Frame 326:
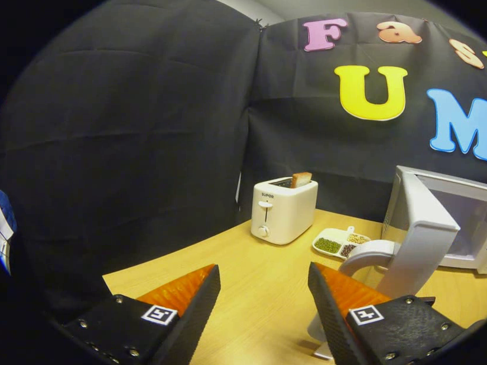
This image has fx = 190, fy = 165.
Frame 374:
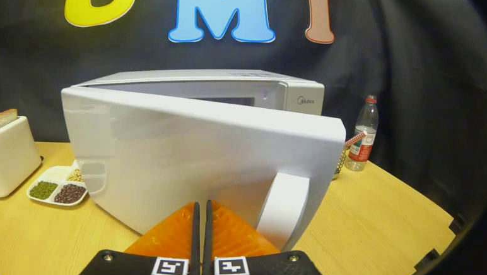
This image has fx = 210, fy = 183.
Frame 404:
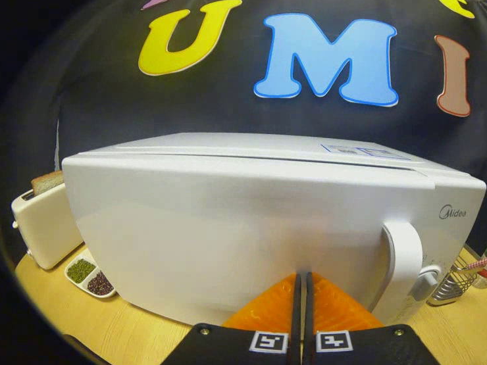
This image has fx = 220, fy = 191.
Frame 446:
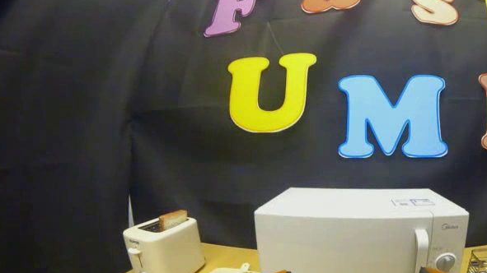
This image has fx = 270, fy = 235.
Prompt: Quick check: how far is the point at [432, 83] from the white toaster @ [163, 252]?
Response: 90 centimeters.

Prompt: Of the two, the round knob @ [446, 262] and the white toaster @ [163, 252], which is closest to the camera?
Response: The round knob.

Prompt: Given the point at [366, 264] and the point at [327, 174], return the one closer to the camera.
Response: The point at [366, 264].

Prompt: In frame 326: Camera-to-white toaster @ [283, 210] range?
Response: 39 centimeters.

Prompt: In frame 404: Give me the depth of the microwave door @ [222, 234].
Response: 13 centimeters.

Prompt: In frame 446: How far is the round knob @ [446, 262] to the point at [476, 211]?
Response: 41 centimeters.

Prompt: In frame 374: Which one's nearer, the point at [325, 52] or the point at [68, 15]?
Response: The point at [68, 15].

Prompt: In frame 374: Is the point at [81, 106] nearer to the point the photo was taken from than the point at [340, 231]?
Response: Yes.

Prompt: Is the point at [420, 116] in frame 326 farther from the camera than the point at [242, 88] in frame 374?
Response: Yes.

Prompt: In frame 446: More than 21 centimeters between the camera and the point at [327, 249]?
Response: Yes.

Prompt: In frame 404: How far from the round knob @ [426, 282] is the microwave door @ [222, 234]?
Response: 16 centimeters.

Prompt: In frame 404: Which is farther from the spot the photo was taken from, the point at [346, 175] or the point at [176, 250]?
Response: The point at [176, 250].

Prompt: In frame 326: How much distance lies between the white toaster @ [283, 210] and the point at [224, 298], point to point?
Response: 23 centimeters.

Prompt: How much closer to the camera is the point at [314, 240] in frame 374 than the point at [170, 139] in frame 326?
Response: 37 centimeters.

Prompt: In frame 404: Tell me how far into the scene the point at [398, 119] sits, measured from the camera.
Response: 38 centimeters.

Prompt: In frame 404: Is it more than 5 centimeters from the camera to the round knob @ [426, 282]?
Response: Yes.

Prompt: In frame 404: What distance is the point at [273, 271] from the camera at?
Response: 13 centimeters.

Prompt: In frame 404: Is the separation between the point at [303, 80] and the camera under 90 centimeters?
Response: Yes.

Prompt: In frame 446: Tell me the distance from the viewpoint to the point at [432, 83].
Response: 67 centimeters.

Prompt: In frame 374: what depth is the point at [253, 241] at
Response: 10 centimeters.

